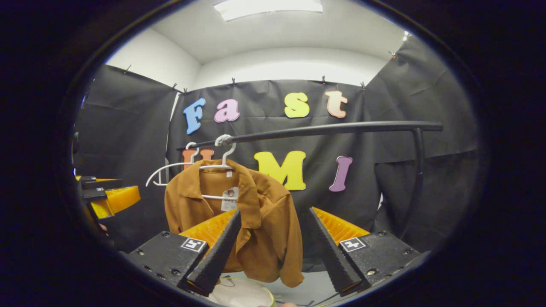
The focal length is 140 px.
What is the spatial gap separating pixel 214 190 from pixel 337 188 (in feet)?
2.777

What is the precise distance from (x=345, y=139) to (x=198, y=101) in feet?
4.410

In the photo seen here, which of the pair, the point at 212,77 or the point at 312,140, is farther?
the point at 212,77

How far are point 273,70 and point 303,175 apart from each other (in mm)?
1358

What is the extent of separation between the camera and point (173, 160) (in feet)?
3.167

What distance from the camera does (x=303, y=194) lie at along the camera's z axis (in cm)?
89.3

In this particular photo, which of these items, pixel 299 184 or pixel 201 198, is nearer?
pixel 201 198

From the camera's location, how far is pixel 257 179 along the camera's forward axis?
1.154 feet

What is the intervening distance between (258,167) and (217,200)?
610 mm

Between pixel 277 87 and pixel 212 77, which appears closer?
pixel 277 87

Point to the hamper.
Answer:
(243, 294)

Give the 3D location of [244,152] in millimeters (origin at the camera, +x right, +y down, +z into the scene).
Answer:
(-213, -32, 960)

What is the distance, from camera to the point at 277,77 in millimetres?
1244

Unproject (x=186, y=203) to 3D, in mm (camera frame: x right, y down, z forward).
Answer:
(-224, 134, 278)

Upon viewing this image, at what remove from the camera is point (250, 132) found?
98.9cm

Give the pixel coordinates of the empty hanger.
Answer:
(170, 170)

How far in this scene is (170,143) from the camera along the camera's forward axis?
38.93 inches

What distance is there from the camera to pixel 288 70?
4.239ft

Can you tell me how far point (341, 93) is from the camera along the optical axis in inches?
42.59
